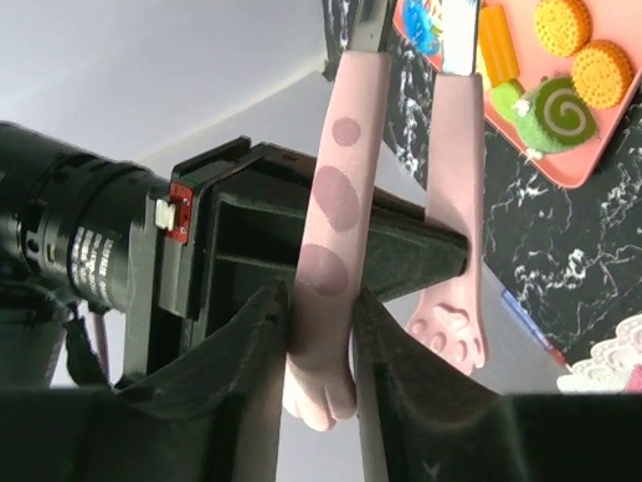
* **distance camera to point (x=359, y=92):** 129 mm
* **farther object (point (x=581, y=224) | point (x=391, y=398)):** Point (x=581, y=224)
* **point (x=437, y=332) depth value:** 181 mm
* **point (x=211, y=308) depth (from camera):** 186 mm
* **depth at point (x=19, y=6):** 633 mm
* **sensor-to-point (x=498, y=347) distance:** 724 mm
